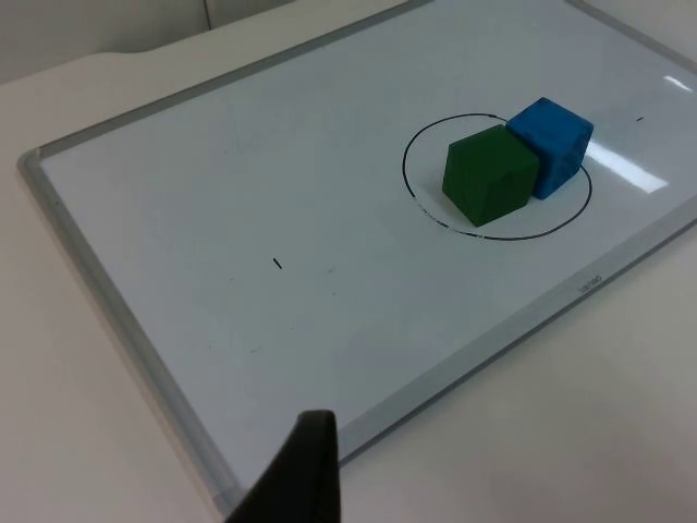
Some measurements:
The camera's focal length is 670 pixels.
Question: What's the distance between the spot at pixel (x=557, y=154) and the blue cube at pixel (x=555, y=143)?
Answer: 0.9 cm

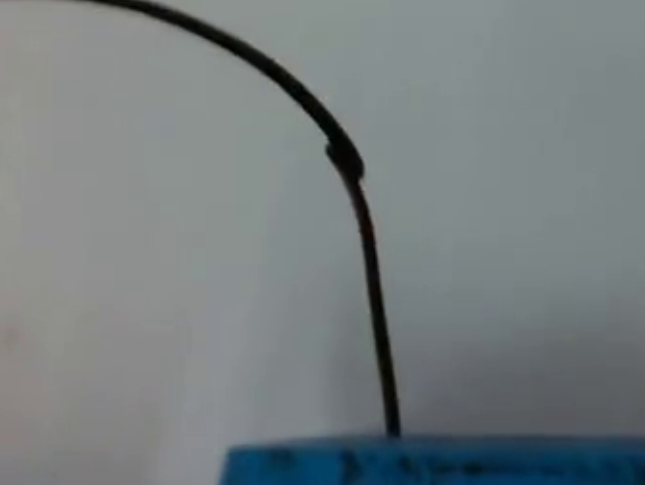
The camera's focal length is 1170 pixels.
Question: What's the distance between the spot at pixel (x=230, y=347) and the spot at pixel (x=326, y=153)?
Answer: 3.1 cm

